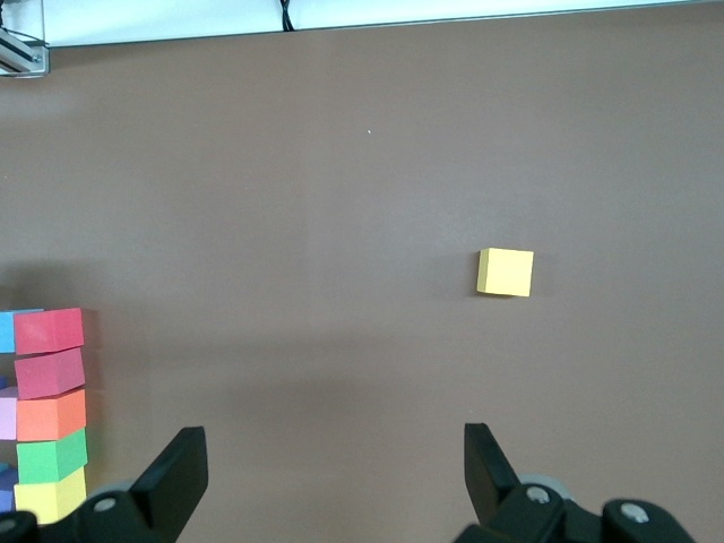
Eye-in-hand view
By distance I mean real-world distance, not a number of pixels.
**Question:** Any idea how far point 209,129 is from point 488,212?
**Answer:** 448 millimeters

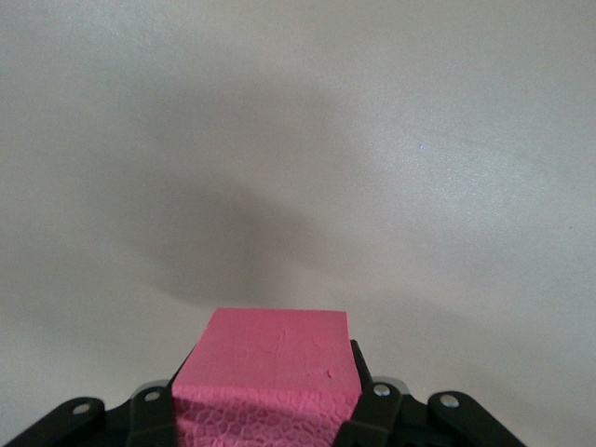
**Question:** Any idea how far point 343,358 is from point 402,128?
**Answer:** 157 millimeters

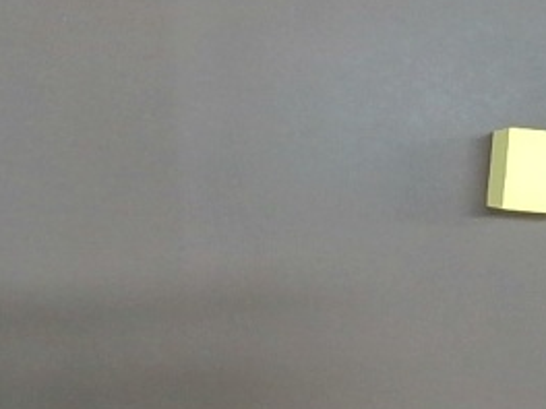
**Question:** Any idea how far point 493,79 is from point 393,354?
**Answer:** 242 millimeters

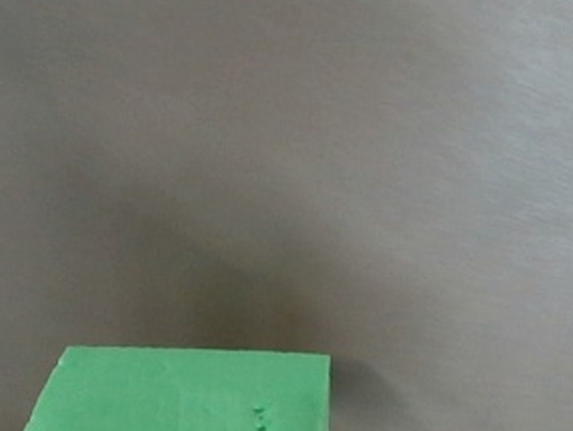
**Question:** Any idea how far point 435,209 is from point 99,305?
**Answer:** 85 millimeters

